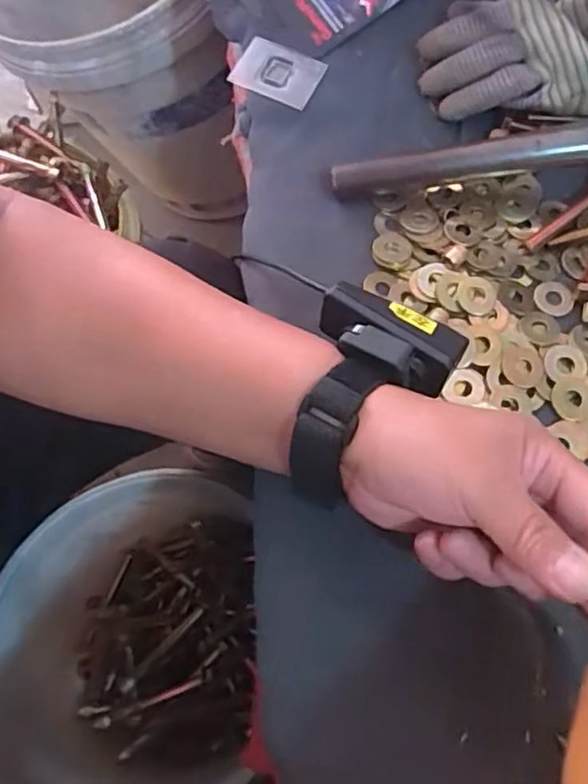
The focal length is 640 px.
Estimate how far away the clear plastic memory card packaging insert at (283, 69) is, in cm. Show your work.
Endpoints: (237, 59), (317, 89)
Real span ≈ 6.1 cm
Span in the image = √((317 − 237)² + (89 − 59)²) = 85 px
Depth = focal length × real span ÷ span in the image = 640 × 6.1 ÷ 85 = 45.9 cm
